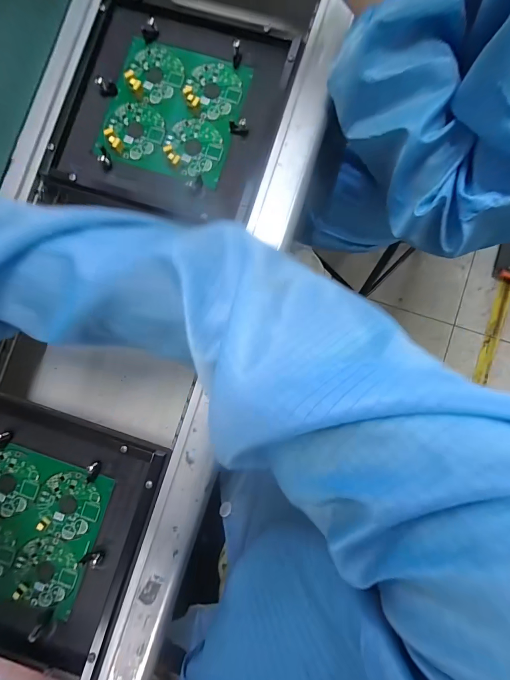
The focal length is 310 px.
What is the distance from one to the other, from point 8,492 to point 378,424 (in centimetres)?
38.2

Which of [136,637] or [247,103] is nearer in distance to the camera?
[136,637]

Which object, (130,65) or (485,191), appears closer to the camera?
(485,191)

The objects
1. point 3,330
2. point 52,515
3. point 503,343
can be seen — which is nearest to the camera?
point 3,330

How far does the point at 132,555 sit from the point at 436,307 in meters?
1.093

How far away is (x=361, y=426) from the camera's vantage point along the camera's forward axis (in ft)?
0.425

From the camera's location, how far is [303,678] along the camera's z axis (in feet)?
0.519

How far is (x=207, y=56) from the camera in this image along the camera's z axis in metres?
0.347

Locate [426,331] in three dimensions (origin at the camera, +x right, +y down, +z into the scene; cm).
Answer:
(57.2, -2.7, 102.3)

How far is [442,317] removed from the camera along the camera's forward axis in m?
1.045

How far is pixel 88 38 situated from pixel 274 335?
443mm

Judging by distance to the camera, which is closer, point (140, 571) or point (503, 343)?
point (140, 571)

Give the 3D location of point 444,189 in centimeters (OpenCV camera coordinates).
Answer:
(17.9, -14.2, 28.9)

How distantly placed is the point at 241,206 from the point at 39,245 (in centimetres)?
19.7

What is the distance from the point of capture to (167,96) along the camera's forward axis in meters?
0.345

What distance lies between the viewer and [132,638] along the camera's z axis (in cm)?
29.6

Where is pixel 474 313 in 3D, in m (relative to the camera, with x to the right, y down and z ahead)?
(0.746, -0.090, 1.043)

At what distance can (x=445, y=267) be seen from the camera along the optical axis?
103.4cm

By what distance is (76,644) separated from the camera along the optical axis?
29.9 cm

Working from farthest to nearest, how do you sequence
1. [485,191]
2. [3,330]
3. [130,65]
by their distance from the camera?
[130,65] > [485,191] > [3,330]

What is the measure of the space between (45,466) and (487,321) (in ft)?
4.085

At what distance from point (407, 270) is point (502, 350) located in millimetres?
423

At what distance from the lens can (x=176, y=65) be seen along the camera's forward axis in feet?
1.138
